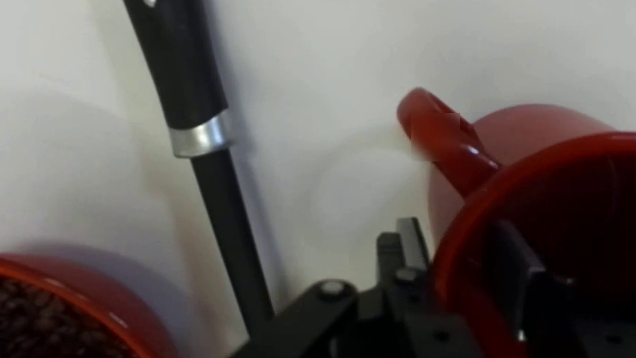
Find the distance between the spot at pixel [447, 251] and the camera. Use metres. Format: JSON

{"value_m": 0.14}

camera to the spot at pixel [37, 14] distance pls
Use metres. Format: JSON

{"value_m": 0.23}

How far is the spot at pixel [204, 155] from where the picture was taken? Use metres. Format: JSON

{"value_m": 0.21}

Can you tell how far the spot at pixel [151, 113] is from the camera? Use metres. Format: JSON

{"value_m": 0.23}

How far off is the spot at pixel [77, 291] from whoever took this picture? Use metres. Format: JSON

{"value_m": 0.19}

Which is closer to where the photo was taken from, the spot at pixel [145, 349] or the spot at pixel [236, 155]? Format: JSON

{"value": "spot at pixel [145, 349]"}

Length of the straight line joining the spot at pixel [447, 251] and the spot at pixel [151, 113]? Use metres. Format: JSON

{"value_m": 0.15}

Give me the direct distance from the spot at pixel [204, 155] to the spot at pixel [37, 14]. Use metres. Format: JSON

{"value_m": 0.10}

